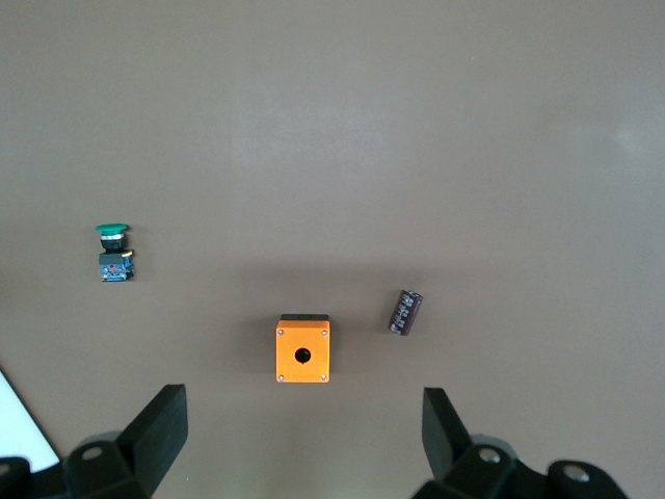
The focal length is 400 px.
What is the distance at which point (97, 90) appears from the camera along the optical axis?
54.0 cm

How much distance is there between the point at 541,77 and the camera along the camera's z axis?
21.80 inches

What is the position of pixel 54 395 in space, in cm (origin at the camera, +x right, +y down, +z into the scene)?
(-42.9, 22.1, 60.8)

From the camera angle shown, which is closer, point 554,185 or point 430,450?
point 430,450

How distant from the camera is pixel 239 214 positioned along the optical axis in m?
0.573

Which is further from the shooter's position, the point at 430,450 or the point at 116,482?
the point at 430,450

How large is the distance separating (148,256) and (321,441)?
0.388 metres

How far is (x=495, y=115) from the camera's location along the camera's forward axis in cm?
56.0

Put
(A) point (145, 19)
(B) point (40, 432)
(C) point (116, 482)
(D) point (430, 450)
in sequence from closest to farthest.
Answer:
1. (C) point (116, 482)
2. (D) point (430, 450)
3. (A) point (145, 19)
4. (B) point (40, 432)

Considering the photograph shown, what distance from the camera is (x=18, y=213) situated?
564 millimetres

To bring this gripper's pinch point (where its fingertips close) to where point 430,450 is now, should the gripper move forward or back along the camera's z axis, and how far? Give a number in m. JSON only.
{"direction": "back", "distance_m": 0.030}

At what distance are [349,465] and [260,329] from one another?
0.267 metres

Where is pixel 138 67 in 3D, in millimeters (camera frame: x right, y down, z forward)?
(-265, -248, 537)

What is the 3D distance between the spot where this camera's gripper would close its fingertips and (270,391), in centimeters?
48.7

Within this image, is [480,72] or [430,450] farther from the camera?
[480,72]

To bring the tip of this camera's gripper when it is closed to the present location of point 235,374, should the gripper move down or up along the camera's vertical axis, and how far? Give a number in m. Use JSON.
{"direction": "down", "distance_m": 0.129}

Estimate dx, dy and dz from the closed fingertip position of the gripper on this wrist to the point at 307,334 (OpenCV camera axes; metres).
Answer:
(-0.027, 0.052, 0.377)

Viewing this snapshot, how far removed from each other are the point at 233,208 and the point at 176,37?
0.238 m

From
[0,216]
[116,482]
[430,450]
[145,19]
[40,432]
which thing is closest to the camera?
[116,482]

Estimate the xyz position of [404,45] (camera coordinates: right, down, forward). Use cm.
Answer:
(9.4, -27.9, 54.2)

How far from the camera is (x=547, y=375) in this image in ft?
2.052

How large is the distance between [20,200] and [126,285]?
186 millimetres

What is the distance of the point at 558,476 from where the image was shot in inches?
3.75

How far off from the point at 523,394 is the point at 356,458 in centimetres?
28.3

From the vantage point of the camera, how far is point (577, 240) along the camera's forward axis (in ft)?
1.944

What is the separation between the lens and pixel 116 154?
21.85 inches

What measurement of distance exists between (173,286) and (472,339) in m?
0.455
